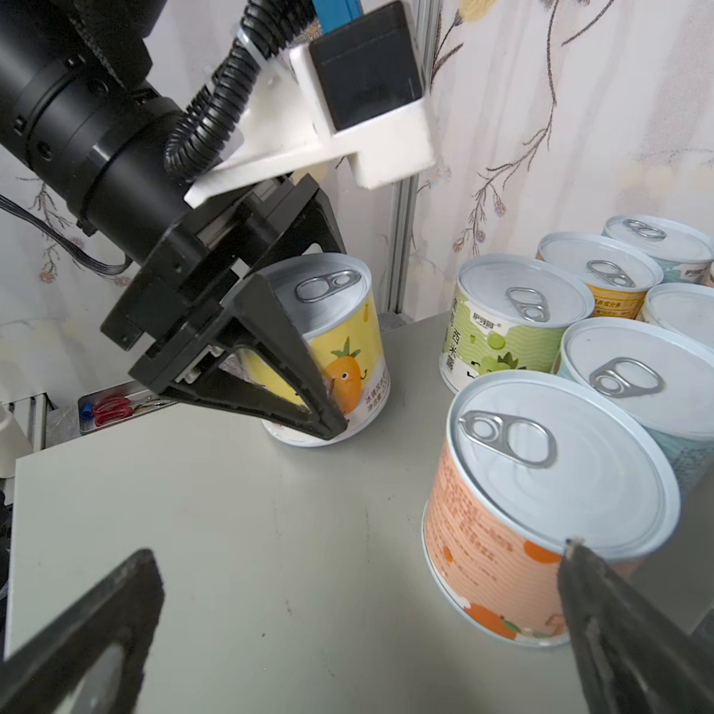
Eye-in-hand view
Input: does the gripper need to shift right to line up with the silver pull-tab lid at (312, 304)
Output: no
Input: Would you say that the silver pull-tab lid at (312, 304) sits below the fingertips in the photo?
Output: no
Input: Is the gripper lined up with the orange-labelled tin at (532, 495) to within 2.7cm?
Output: no
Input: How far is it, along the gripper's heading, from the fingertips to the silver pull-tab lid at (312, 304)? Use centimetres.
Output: 11.6cm
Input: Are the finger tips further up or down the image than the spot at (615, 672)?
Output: up
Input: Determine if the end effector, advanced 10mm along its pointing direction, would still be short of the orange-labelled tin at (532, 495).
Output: yes
